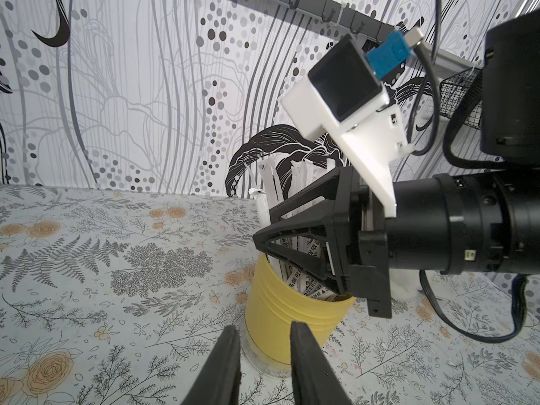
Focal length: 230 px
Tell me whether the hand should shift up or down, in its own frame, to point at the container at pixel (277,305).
down
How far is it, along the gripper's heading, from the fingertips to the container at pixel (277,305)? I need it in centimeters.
9.9
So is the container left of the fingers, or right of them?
right
